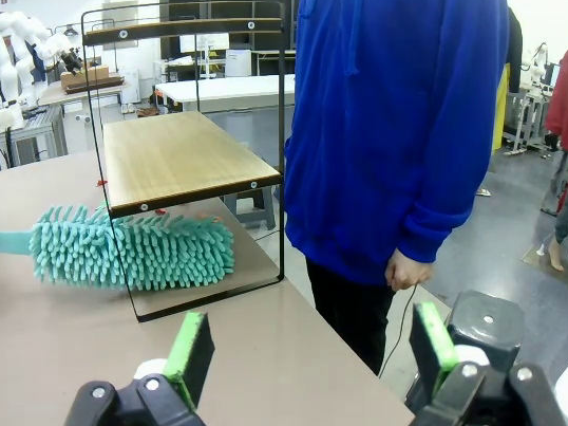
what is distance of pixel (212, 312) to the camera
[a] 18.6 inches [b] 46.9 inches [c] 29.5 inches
[a]
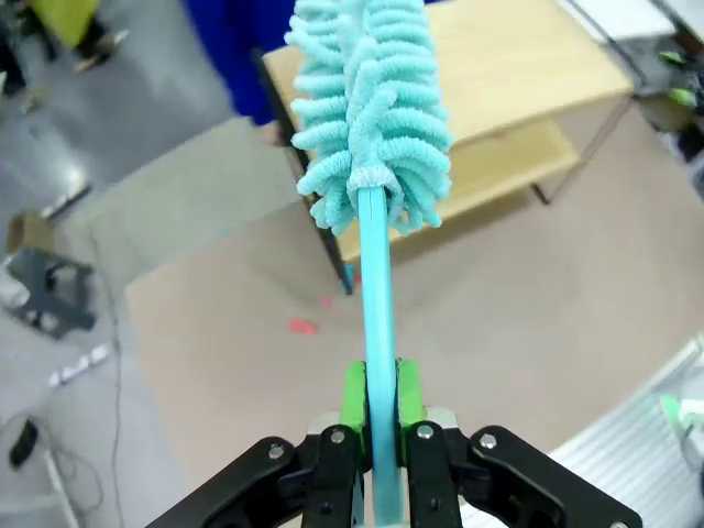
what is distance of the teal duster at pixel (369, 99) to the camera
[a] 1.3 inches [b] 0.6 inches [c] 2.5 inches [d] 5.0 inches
[d]
